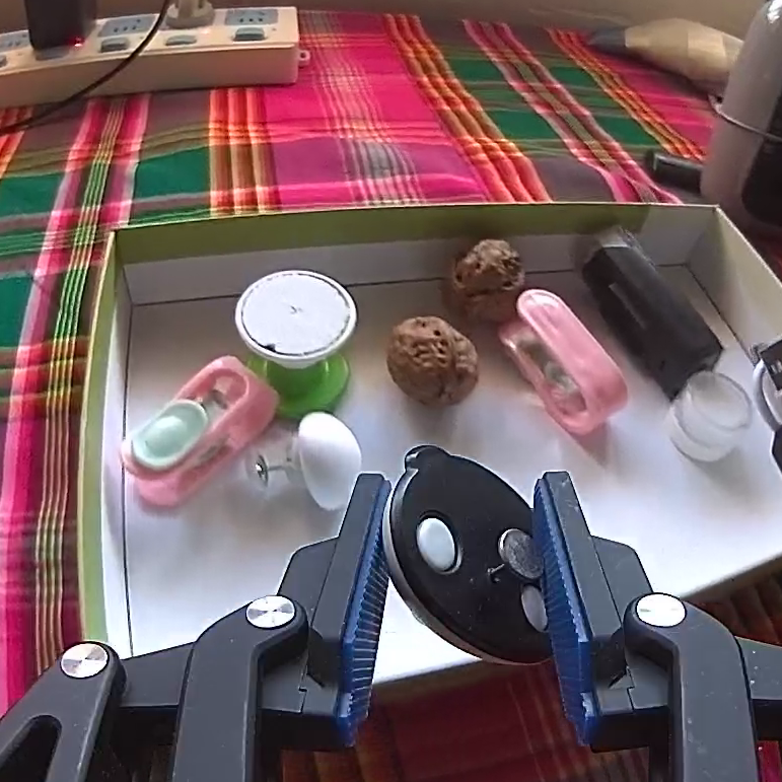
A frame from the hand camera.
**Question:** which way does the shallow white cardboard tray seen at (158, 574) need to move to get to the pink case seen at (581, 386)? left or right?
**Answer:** Right

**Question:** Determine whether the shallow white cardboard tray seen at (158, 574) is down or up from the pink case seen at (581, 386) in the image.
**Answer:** Down

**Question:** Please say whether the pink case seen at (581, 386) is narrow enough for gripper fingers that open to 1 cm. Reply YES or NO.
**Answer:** NO

